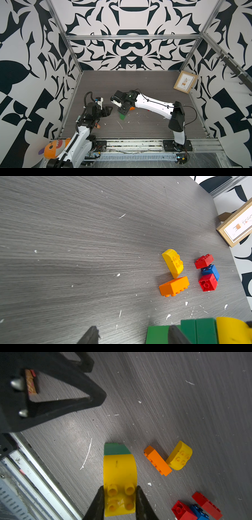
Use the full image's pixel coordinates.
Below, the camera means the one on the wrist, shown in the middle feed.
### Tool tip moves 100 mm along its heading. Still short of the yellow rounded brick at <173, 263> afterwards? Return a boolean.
True

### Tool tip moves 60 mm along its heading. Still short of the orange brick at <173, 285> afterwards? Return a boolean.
True

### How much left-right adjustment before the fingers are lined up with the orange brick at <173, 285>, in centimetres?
Right: 8.1 cm.

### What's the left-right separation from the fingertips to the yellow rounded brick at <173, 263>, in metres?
Right: 0.096 m.

